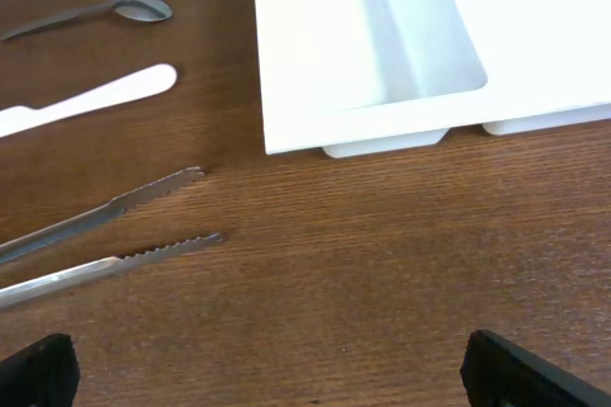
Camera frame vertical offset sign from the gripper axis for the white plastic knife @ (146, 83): up
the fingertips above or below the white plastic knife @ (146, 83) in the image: below
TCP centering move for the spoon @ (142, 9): 9.2 centimetres to the left; 7.2 centimetres up
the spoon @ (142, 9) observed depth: 28.8 centimetres
